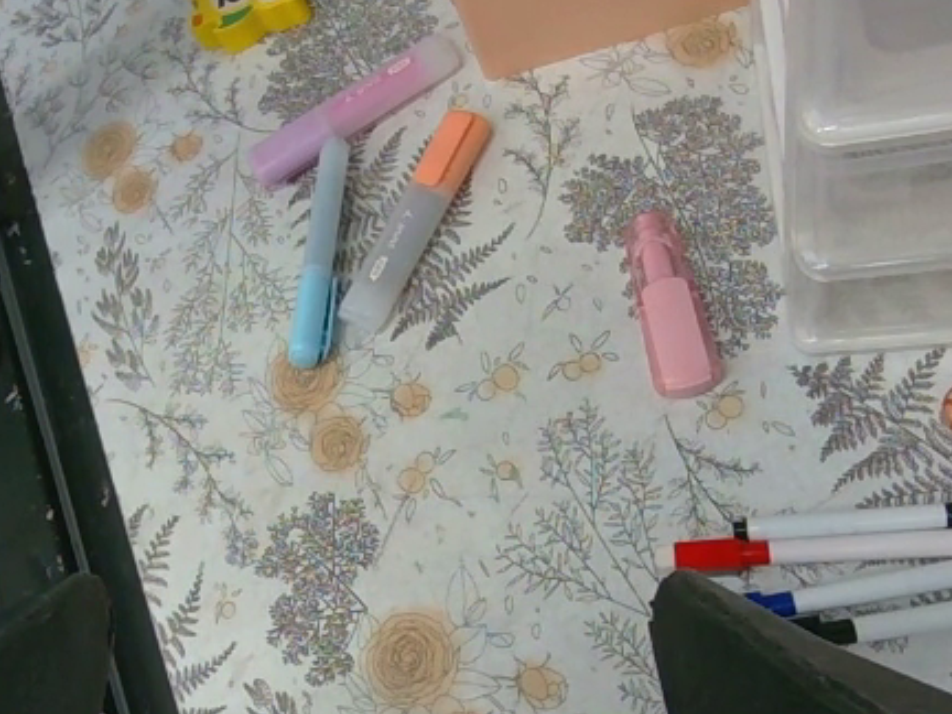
To grasp the pink highlighter seen at (677, 338), the jaws have to slide right.
The purple highlighter seen at (426, 62) lies roughly 0.399 m from the fingertips.
The fingertips lie closer to one of the orange highlighter seen at (450, 155) and the red pen seen at (743, 552): the red pen.
